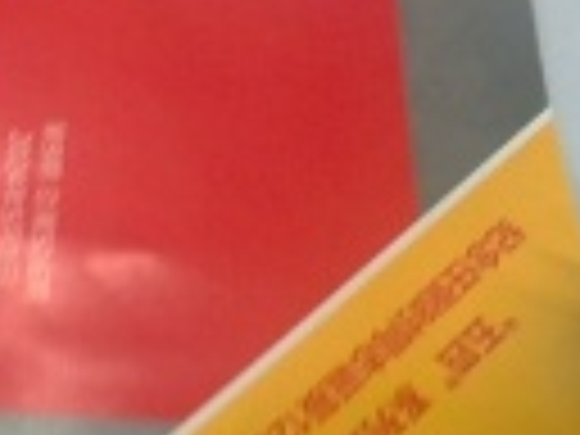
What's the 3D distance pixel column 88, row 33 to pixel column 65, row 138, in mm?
Approximately 13 millimetres.
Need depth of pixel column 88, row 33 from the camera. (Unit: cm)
10.2 centimetres, roughly.
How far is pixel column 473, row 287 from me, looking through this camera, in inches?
The depth is 3.8 inches.
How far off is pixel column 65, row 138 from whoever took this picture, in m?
The depth is 0.097 metres.
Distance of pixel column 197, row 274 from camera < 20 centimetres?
Yes.
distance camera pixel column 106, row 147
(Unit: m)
Depth: 0.097 metres.
